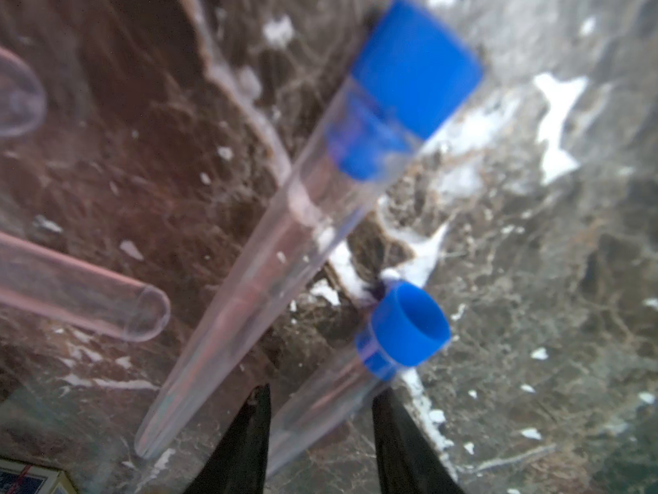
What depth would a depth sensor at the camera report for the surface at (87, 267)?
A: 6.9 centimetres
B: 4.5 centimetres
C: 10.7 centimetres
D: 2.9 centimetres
A

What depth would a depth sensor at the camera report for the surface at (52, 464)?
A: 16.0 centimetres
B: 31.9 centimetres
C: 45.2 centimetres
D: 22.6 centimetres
A

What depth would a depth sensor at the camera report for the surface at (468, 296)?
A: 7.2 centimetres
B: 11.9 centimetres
A

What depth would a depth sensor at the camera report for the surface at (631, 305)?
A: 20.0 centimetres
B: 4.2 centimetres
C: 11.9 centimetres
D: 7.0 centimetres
D

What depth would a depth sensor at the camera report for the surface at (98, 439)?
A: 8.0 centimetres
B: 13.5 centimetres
B

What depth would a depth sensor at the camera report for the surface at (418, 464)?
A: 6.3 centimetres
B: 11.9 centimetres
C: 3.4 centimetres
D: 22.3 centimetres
A

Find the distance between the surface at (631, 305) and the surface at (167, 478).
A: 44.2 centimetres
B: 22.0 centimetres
B

